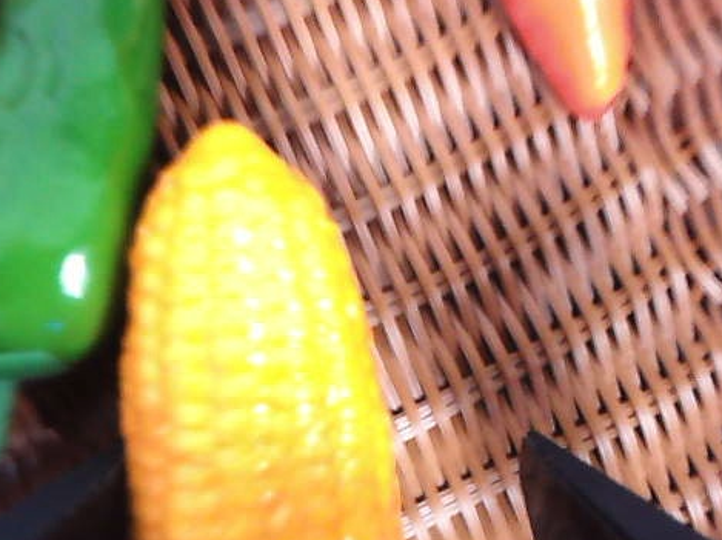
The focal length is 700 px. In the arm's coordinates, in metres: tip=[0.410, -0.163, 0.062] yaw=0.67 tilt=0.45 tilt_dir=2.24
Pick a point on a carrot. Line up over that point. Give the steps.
Carrot: at (564, 2)
Spot straight below the gripper: (337, 455)
Error right in the picture: about 0.046 m
Error up in the picture: about 0.086 m
Picture right, in the arm's axes = (cos(yaw), sin(yaw)) = (cos(0.67), sin(0.67)) = (0.784, 0.621)
Picture up, in the arm's axes = (-sin(yaw), cos(yaw)) = (-0.621, 0.784)
Move = error right * picture right + error up * picture up = 0.046 * (0.784, 0.621) + 0.086 * (-0.621, 0.784) = (-0.017, 0.096) m
New position = tip + move = (0.410, -0.163) + (-0.017, 0.096) = (0.393, -0.067) m
Length of the move = sqrt((-0.017)^2 + 0.096^2) = 0.097 m
Lined up before the move (within 0.02 m)? 0.097 >= 0.02, so no
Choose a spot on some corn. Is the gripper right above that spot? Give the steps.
Corn: at (259, 411)
Spot straight below the gripper: (337, 455)
Error right in the picture: about -0.012 m
Error up in the picture: about 0.009 m
Picture right, in the arm's axes = (cos(yaw), sin(yaw)) = (cos(0.67), sin(0.67)) = (0.784, 0.621)
Picture up, in the arm's axes = (-sin(yaw), cos(yaw)) = (-0.621, 0.784)
Move = error right * picture right + error up * picture up = -0.012 * (0.784, 0.621) + 0.009 * (-0.621, 0.784) = (-0.015, 0.000) m
New position = tip + move = (0.410, -0.163) + (-0.015, 0.000) = (0.395, -0.163) m
Length of the move = sqrt((-0.015)^2 + 0.000^2) = 0.015 m
Lined up (within 0.02 m)? 0.015 < 0.02, so yes
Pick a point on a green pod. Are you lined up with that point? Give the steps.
Green pod: at (60, 179)
Spot straight below the gripper: (337, 455)
Error right in the picture: about -0.047 m
Error up in the picture: about 0.047 m
Picture right, in the arm's axes = (cos(yaw), sin(yaw)) = (cos(0.67), sin(0.67)) = (0.784, 0.621)
Picture up, in the arm's axes = (-sin(yaw), cos(yaw)) = (-0.621, 0.784)
Move = error right * picture right + error up * picture up = -0.047 * (0.784, 0.621) + 0.047 * (-0.621, 0.784) = (-0.066, 0.008) m
New position = tip + move = (0.410, -0.163) + (-0.066, 0.008) = (0.344, -0.155) m
Length of the move = sqrt((-0.066)^2 + 0.008^2) = 0.066 m
Lined up (within 0.02 m)? 0.066 >= 0.02, so no
